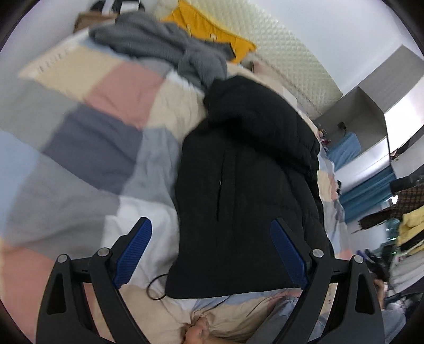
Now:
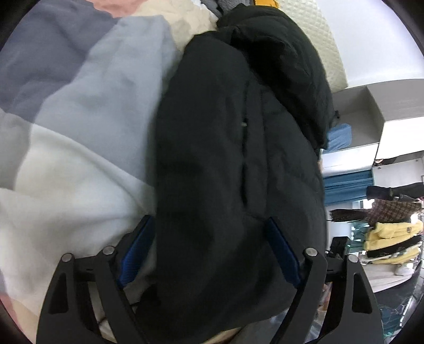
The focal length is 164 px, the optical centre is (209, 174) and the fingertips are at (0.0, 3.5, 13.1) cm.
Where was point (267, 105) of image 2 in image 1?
[241, 161]
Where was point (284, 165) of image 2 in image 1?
[247, 198]
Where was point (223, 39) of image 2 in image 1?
[203, 128]
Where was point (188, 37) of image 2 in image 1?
[184, 131]
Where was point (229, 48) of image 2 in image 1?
[205, 137]
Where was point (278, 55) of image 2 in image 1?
[240, 124]
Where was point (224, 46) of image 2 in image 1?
[201, 138]
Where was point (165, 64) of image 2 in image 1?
[174, 158]
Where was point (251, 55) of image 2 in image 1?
[226, 129]
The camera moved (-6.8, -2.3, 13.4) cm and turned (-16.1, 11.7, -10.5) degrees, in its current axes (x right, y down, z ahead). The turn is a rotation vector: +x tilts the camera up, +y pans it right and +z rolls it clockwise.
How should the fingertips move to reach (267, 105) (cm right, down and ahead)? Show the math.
In image 1: (241, 161)
Lens distortion: too large to triangulate
Depth ≈ 19.7 cm
Right of the camera ≈ 7.7 cm
Down from the camera ≈ -9.3 cm
From the fingertips = (right, down, depth) − fingertips = (7.7, -9.3, 19.7) − (0.0, 3.5, 13.1) = (7.7, -12.8, 6.6) cm
Between the fingers? no
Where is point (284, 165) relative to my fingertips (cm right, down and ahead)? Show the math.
In image 1: (247, 198)
Lens distortion: small
Corrected for the turn = (247, 198) rotated by (16.1, -11.7, 10.5) degrees = (212, 155)
Disparity in x = 212 − 284 = -72 px
Pixels from centre = 212 − 209 = 3 px
Depth = (focal length × move right − pixels from centre × move ahead) ÷ disparity = (164 × (-6.8) − 3 × 13.4) ÷ (-72) = (-1115.2 − 40.2) ÷ (-72) = -1155.4 ÷ (-72) = 16.0 cm
Right of the camera ≈ 7.9 cm
Down from the camera ≈ -0.9 cm
From the fingertips = (right, down, depth) − fingertips = (7.9, -0.9, 16.0) − (0.0, 3.5, 13.1) = (7.9, -4.4, 2.9) cm
Between the fingers? no
